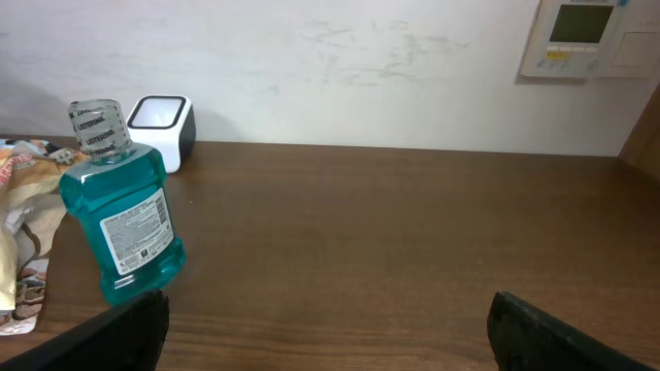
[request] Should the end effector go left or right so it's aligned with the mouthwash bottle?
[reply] I'm going with left.
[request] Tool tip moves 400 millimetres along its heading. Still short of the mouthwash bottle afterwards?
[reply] No.
